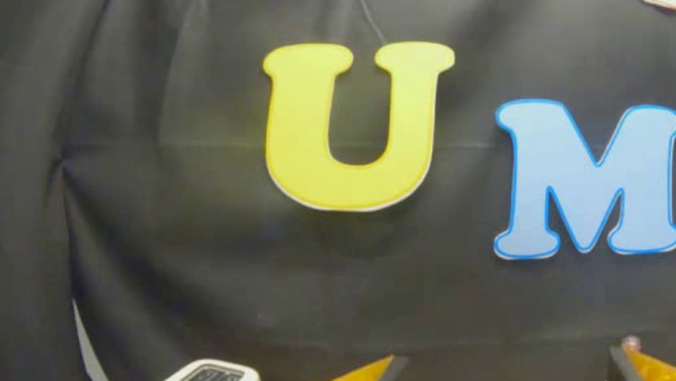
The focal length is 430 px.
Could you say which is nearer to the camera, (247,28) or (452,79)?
(452,79)

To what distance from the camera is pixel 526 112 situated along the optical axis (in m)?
0.64

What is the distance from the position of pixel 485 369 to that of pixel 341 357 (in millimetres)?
263

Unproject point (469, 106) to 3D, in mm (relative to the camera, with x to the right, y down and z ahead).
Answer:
(218, -163, 674)

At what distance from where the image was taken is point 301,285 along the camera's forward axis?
74.2cm

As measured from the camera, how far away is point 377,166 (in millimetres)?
709

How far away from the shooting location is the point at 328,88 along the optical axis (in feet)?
2.40

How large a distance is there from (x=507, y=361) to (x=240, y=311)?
506mm

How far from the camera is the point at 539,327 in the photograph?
2.102 feet

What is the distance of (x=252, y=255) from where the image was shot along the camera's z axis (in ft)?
2.50

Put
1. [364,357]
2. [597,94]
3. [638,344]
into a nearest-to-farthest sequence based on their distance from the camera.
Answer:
[638,344] < [597,94] < [364,357]

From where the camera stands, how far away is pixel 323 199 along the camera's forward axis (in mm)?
732

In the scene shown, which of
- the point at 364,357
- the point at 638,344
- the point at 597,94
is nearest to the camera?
the point at 638,344

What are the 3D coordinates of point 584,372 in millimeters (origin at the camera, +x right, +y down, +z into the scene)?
(422, 403, 621)

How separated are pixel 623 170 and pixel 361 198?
45.8 centimetres

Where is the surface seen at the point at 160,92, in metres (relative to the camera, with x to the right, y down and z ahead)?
(-0.401, -0.218, 0.831)

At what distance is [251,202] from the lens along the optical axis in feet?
2.49

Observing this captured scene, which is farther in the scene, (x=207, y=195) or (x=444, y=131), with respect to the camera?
(x=207, y=195)

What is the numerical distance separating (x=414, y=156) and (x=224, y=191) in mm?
359

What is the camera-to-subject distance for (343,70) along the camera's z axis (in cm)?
73.3

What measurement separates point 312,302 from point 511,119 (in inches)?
19.81

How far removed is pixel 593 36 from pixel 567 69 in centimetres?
9.9

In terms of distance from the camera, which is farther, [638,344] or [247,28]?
[247,28]
